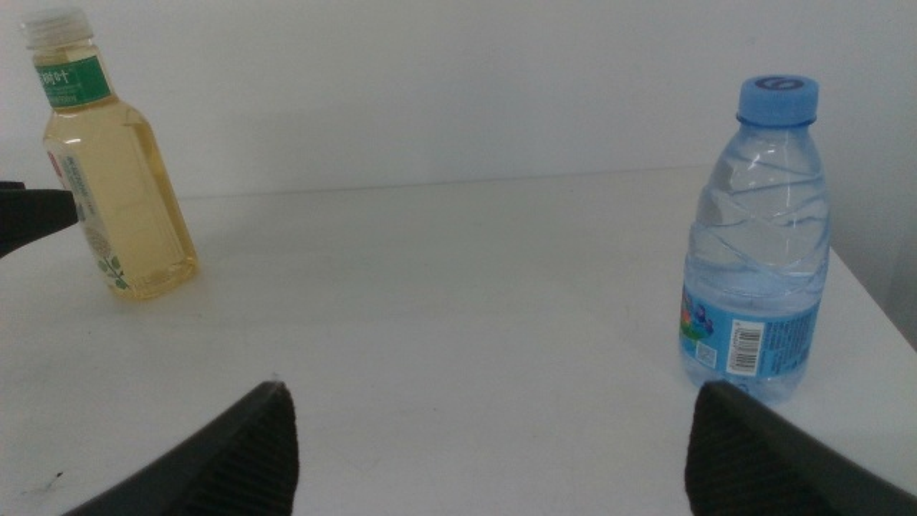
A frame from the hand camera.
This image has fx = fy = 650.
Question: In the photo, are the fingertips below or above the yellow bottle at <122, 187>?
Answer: below

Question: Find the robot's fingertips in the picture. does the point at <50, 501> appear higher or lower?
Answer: lower

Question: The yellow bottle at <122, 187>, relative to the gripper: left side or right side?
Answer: left

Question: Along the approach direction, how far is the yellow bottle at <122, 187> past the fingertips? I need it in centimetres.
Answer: 34.3

